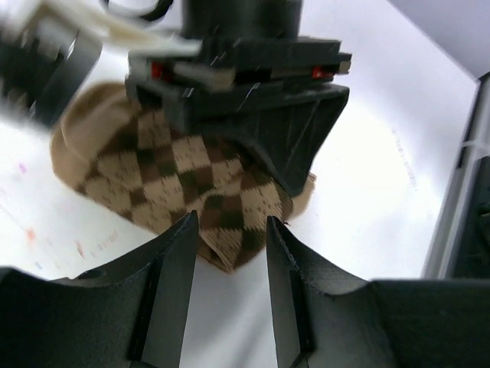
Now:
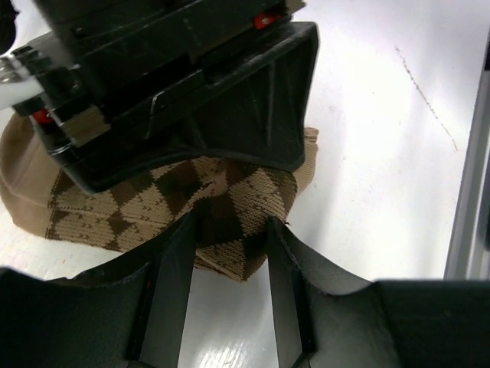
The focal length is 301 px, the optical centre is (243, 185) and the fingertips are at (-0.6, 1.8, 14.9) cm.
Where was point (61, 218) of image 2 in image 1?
[93, 177]
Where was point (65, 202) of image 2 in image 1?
[103, 164]
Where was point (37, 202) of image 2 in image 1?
[83, 157]
